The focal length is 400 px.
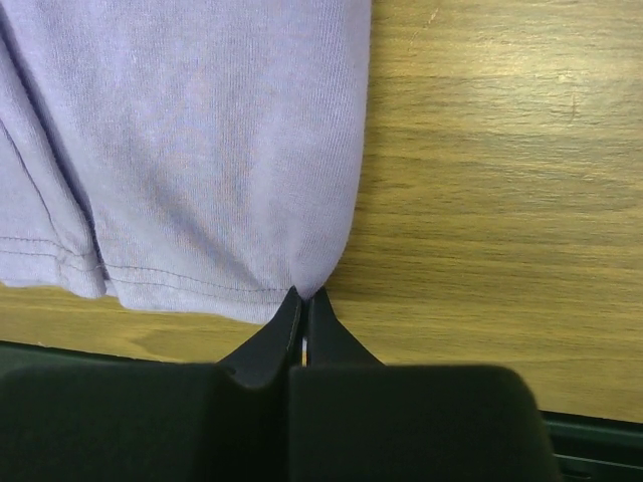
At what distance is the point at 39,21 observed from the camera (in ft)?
0.327

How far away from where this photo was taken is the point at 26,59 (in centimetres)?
10.6

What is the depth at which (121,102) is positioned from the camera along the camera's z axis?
0.365 ft

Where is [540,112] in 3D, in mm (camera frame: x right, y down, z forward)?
(54, -33, 98)

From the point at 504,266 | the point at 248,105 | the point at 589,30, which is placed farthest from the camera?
the point at 504,266

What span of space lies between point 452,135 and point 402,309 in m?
0.070

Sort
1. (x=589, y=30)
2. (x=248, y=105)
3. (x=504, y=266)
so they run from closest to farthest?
(x=589, y=30) < (x=248, y=105) < (x=504, y=266)

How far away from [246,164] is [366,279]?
0.194 ft

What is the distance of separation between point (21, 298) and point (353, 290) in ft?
0.537

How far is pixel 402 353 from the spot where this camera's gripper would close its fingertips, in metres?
0.051

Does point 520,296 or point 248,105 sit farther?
point 520,296

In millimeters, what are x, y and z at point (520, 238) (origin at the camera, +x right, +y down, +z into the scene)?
(61, -1, 122)

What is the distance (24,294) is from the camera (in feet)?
0.612

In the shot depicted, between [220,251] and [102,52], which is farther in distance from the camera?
[220,251]

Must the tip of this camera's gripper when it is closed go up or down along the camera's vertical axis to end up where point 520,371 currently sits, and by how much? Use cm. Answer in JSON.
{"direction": "down", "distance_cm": 3.3}

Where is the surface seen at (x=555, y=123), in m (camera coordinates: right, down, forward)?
(0.059, -0.031, 0.099)

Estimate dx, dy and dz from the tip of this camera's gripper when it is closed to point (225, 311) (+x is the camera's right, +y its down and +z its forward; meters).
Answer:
(-0.033, 0.008, 0.009)

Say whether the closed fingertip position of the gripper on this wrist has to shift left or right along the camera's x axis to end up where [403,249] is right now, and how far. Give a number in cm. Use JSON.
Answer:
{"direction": "right", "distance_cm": 3.3}

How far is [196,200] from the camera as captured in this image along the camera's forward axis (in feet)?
0.423

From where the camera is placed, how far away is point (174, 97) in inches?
4.29

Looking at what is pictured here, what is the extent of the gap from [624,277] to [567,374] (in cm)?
5.4

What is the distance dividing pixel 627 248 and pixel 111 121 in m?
0.159

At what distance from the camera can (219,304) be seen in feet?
0.509

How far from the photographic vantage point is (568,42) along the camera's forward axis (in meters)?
0.088

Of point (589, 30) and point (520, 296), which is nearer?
point (589, 30)

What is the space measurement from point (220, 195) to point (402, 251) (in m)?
0.063

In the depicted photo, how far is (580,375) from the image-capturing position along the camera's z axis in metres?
0.157
